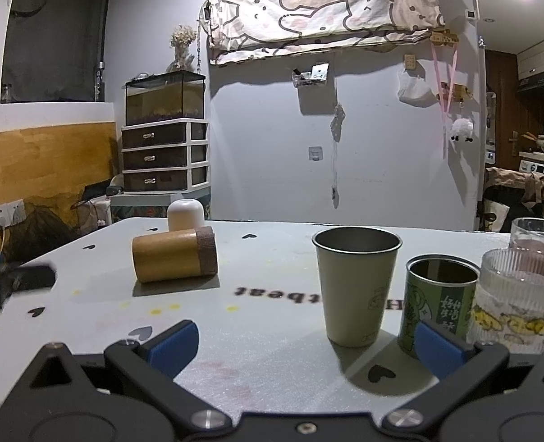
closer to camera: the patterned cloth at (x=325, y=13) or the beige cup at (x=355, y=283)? beige cup
